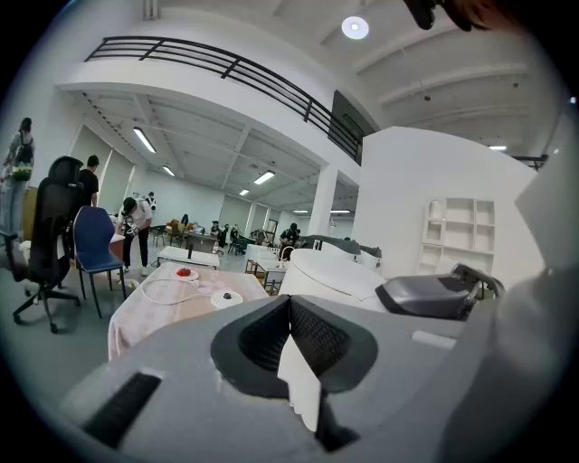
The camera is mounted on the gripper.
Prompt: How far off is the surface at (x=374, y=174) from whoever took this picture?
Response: 250 centimeters

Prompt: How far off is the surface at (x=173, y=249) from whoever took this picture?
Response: 148 centimeters

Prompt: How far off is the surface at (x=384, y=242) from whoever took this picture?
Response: 213 centimeters

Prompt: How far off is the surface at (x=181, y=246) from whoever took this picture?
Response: 403 centimeters

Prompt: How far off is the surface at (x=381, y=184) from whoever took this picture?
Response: 235 centimeters

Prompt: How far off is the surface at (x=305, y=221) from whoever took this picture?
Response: 577 centimeters

